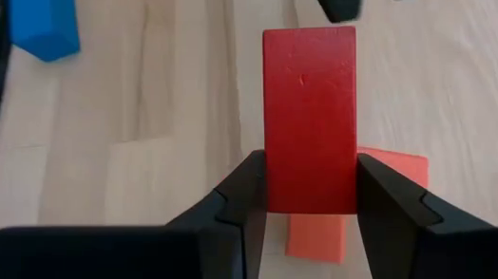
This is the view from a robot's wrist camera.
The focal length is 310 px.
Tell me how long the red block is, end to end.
roughly 58 millimetres

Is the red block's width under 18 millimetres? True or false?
false

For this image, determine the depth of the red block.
roughly 98 millimetres

